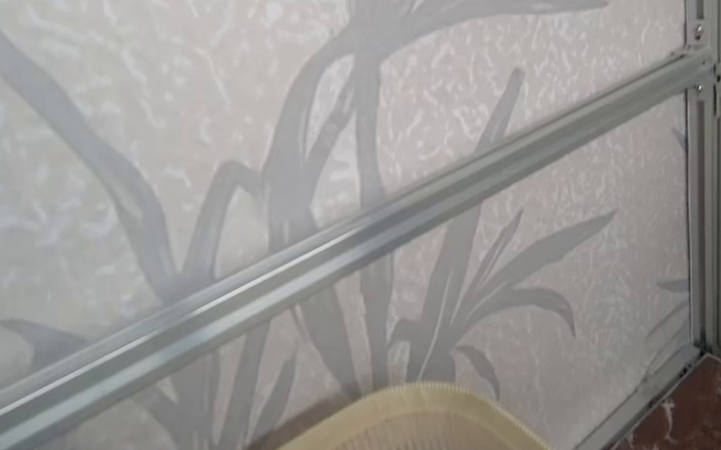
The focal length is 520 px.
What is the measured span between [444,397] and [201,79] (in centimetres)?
25.4

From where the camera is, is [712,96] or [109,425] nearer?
[109,425]

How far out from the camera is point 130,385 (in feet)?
1.140

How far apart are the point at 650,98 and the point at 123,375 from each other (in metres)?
0.531

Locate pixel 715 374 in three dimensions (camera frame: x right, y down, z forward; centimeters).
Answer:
(47.0, 18.4, 63.9)

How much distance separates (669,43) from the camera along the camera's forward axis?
55.7 cm

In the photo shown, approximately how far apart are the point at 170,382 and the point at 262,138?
0.173 meters

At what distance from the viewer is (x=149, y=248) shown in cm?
36.1

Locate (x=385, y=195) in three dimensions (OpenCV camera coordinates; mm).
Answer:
(24, -24, 434)

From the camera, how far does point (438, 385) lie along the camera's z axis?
35.2 centimetres

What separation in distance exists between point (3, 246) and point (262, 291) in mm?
148

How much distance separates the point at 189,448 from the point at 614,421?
1.698 feet

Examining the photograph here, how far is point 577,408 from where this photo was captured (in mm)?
637

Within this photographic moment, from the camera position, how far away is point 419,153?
0.439 m

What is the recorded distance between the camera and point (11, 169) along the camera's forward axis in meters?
0.318

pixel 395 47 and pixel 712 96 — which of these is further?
pixel 712 96

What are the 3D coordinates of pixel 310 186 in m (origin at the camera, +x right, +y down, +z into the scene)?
(-0.035, -0.028, 0.402)

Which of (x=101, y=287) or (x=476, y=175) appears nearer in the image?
(x=101, y=287)

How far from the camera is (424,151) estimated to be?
1.446 ft

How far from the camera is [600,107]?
48.6cm

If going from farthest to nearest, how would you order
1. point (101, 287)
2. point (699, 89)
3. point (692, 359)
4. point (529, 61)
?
point (692, 359)
point (699, 89)
point (529, 61)
point (101, 287)

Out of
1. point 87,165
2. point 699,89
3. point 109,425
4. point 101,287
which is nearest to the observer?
point 87,165

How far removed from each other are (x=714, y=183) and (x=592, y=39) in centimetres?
27.6
